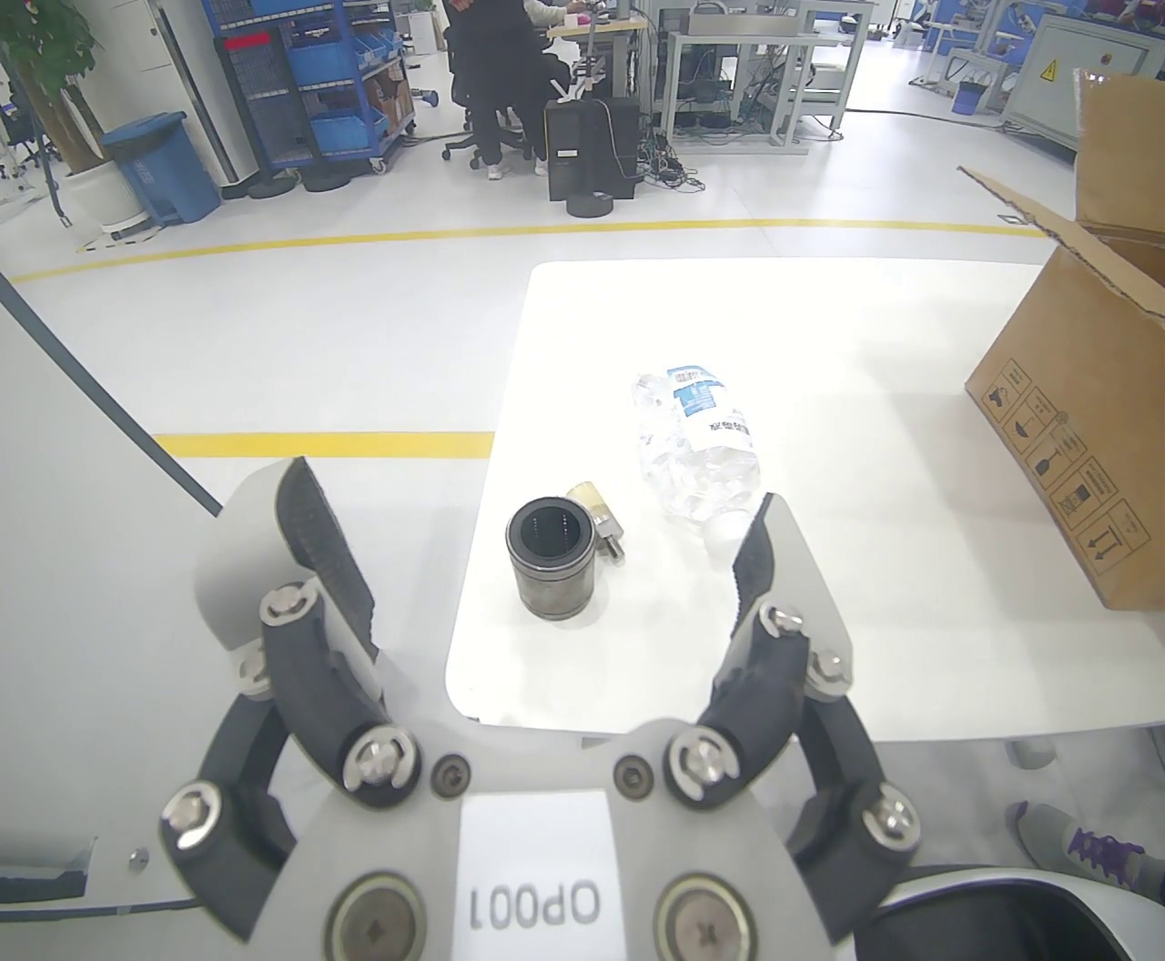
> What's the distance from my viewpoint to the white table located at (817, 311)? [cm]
About 50.7cm from the camera.
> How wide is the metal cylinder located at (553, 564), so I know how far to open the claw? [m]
Around 0.047m across.
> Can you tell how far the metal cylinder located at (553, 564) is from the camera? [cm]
Around 23.6cm.
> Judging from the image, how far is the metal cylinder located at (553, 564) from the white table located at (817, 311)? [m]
About 0.480m, straight-line.
